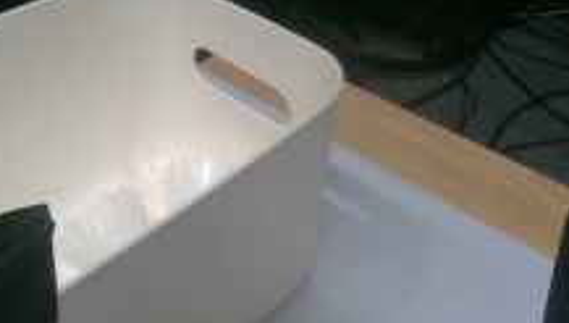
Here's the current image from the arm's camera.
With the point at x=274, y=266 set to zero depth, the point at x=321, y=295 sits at 0.056m.
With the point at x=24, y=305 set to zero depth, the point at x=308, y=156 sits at 0.187m.
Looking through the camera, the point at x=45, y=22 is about 0.327m away.
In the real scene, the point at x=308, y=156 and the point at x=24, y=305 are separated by 0.194m, point to point.
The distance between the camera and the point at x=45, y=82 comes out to 0.345m.
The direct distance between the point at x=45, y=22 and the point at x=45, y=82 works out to 0.038m.
